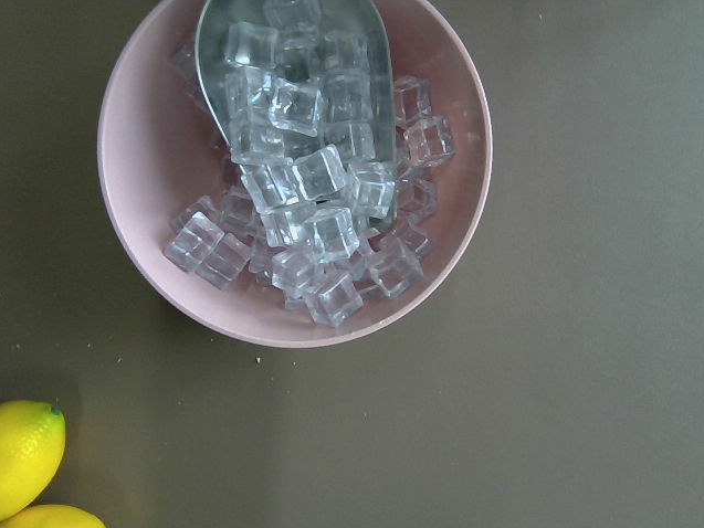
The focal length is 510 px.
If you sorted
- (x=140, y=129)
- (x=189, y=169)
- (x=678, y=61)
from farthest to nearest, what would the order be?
(x=678, y=61) > (x=189, y=169) > (x=140, y=129)

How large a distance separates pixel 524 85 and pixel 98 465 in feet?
1.31

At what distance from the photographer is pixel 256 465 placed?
1.193 ft

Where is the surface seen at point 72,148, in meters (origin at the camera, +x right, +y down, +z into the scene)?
(-0.195, -0.081, 0.357)

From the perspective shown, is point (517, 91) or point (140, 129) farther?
point (517, 91)

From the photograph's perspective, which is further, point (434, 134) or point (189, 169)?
point (189, 169)

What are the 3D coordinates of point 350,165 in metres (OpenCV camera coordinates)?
(-0.001, -0.051, 0.264)

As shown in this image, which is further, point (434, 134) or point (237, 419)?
point (237, 419)

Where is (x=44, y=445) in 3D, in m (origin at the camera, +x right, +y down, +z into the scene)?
(-0.196, 0.116, 0.327)

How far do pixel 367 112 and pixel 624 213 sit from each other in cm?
20.3

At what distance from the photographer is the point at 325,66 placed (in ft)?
0.87

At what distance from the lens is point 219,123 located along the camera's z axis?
0.876 feet

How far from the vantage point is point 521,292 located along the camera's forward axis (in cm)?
35.4

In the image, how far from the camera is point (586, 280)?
0.35 meters

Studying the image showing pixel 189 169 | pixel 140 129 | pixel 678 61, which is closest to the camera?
pixel 140 129

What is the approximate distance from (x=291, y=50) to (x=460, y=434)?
27.2 cm

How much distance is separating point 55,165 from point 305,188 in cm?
20.8

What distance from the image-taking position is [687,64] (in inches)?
13.53

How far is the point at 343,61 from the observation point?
0.859ft

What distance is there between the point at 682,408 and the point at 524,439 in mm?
112

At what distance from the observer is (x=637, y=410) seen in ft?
1.17

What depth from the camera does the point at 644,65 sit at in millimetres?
344
